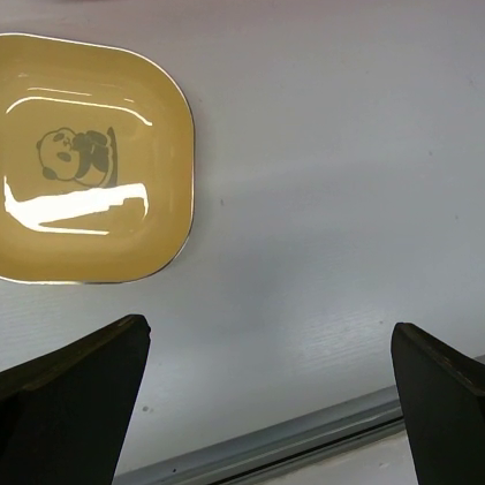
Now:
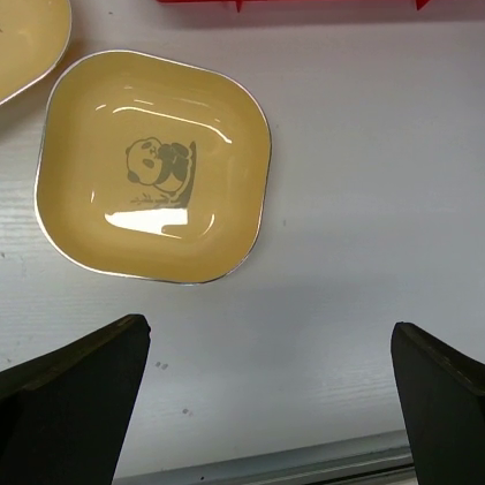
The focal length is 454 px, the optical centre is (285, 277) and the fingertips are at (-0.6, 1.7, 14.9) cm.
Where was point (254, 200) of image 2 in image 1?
[185, 185]
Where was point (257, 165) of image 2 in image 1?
[182, 145]
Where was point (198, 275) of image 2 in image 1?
[138, 271]
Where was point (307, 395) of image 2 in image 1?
[284, 363]
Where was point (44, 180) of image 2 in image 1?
out of view
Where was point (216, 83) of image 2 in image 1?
[122, 60]
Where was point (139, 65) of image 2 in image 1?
[32, 48]
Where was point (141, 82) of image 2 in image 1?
[37, 67]
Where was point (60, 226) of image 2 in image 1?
out of view
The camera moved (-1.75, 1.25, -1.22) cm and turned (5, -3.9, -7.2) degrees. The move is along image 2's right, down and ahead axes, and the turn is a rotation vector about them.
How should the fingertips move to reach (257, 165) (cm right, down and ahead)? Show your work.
In image 1: (182, 145)
Lens distortion: small
With the camera's turn undone = (182, 145) rotated by (-5, 3.9, 7.2) degrees = (230, 179)
Disparity in x = 230 - 257 = -27 px
Pixels from centre = 230 - 285 = -55 px
Depth = (focal length · move right - pixels from centre · move ahead) / disparity = (454 · (-1.75) - (-55) · (-1.22)) / (-27) = (-794.5 - 67.1) / (-27) = -861.6 / (-27) = 31.9 cm
Right of the camera = (x - centre x) · depth / focal length = (257 - 285) · 31.9 / 454 = -2.0 cm
Down from the camera = (y - centre y) · depth / focal length = (165 - 277) · 31.9 / 454 = -7.9 cm
From the fingertips = (right, down, depth) - fingertips = (-2.0, -7.9, 31.9) - (-0.6, 1.7, 14.9) = (-1.4, -9.6, 17.0) cm
Would closing now pinch that exact spot? no
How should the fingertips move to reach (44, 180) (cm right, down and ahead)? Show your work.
In image 1: out of view, so can't triangulate
Depth ≈ 28.2 cm
Right of the camera ≈ -15.2 cm
Down from the camera ≈ -6.1 cm
From the fingertips = (right, down, depth) - fingertips = (-15.2, -6.1, 28.2) - (-0.6, 1.7, 14.9) = (-14.6, -7.8, 13.3) cm
Would closing now pinch that exact spot? no
